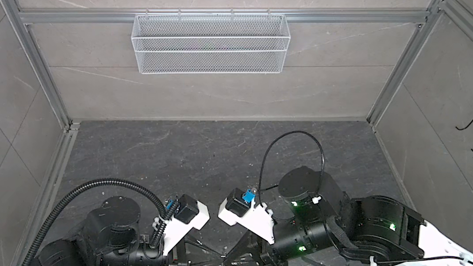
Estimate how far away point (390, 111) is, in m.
1.199
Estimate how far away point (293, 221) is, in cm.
48.9
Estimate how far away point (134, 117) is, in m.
1.260
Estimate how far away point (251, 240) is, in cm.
50.0
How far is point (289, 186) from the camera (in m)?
0.444
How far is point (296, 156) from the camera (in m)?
1.124
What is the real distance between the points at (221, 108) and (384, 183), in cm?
61.5
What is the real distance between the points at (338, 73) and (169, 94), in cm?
59.5
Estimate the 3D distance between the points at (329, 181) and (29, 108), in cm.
96.3
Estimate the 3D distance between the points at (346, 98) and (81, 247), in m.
1.067
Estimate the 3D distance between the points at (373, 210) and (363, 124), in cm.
93.0
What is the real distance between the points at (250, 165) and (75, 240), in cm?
71.5
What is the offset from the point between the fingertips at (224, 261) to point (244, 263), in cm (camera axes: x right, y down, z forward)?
3.1, -0.3, -1.5
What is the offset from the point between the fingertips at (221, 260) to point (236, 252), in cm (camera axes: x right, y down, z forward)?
2.4, -2.2, -2.6
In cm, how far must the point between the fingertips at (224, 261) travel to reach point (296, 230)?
14.5
